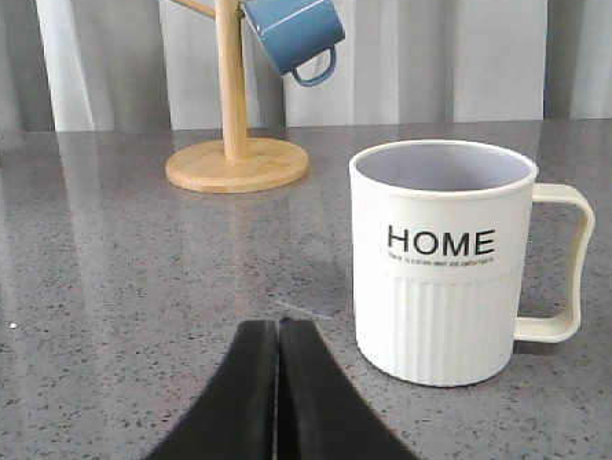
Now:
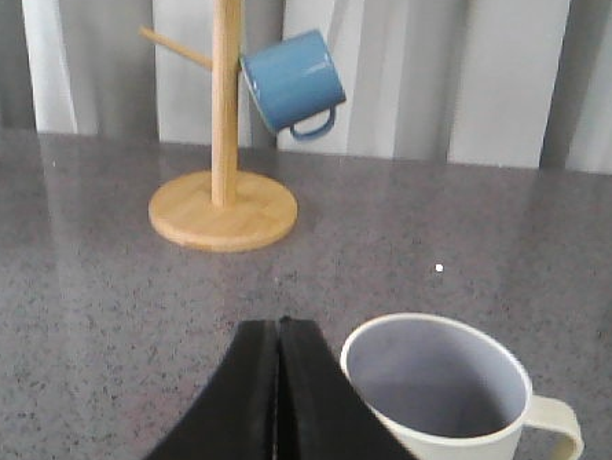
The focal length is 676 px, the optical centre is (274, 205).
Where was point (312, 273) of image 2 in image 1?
[327, 199]
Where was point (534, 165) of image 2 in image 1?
[538, 117]
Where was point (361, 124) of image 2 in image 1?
[364, 93]
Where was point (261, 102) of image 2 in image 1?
[265, 41]
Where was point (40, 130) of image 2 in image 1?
[59, 130]
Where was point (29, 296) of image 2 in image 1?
[53, 231]
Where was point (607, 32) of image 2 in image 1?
out of view
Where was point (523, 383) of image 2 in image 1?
[529, 168]
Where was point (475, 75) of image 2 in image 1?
[469, 31]
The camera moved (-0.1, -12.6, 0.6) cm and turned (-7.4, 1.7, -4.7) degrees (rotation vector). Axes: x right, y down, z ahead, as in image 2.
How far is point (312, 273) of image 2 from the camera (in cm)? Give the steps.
In image 1: (327, 199)
Lens distortion: small
Corrected for the turn = (327, 199) rotated by (7.4, -1.7, 4.7) degrees = (311, 115)
Disparity in y = 115 - 273 = -158 px
Pixels from centre = 115 - 205 = -90 px
Depth = (focal length * move down - pixels from centre * move ahead) / disparity = (676 * (-12.6) - (-90) * 0.6) / (-158) = (-8517.6 - (-54)) / (-158) = -8463.6 / (-158) = 53.6 cm
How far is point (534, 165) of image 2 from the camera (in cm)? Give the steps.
In image 1: (538, 117)
Lens distortion: small
Corrected for the turn = (538, 117) rotated by (7.4, -1.7, 4.7) degrees = (531, 49)
Disparity in y = 49 - 165 = -116 px
Pixels from centre = 49 - 205 = -156 px
Depth = (focal length * move down - pixels from centre * move ahead) / disparity = (676 * (-12.6) - (-156) * 0.6) / (-116) = (-8517.6 - (-93.6)) / (-116) = -8424 / (-116) = 72.6 cm
